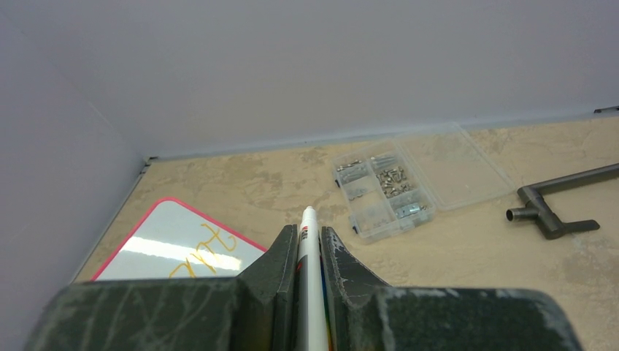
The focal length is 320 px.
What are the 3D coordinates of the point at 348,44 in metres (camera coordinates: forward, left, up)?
(0.584, -0.061, 0.249)

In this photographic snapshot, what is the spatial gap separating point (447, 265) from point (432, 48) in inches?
14.74

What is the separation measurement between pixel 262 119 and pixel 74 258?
1.863ft

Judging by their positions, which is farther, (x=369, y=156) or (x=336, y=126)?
(x=336, y=126)

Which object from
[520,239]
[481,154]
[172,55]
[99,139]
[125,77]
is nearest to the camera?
[520,239]

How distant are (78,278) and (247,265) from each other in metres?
0.486

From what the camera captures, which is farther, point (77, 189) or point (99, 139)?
point (99, 139)

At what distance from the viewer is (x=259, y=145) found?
81.9 centimetres

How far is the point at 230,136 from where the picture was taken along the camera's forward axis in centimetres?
82.4

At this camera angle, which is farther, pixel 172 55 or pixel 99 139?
pixel 99 139

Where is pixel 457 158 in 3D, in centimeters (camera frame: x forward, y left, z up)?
(60.8, -27.3, 4.1)

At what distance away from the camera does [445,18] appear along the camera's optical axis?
20.52 inches

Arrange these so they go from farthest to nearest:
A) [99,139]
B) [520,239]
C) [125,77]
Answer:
1. [99,139]
2. [125,77]
3. [520,239]

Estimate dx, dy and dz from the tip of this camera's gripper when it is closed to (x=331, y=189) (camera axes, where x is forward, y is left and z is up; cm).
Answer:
(50.4, -3.5, 0.6)

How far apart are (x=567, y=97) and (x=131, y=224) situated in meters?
0.976

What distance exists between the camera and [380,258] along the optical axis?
0.525 m

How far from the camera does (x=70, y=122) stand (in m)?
0.771

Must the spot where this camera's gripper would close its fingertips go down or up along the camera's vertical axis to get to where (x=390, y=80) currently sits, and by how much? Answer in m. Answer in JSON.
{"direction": "up", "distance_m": 0.221}

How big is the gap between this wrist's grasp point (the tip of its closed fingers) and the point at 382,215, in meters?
0.418

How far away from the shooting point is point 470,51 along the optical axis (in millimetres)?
555

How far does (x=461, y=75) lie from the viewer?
0.593m

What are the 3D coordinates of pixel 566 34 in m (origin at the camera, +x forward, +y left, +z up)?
(0.508, -0.408, 0.236)

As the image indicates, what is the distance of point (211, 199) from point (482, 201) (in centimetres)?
56.7

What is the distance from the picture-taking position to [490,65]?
1.863 feet

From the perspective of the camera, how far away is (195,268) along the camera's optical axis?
470 mm

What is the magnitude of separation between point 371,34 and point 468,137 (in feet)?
0.914

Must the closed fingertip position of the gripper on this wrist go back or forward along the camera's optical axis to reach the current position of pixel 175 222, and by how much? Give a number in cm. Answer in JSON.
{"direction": "forward", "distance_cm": 34.4}
